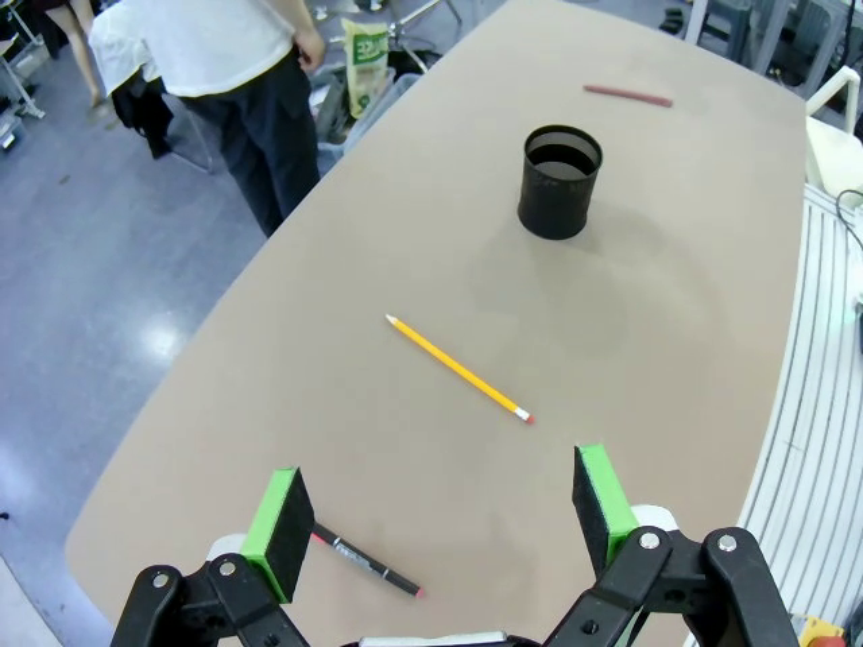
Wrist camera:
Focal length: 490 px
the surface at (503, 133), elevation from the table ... 0.0 cm
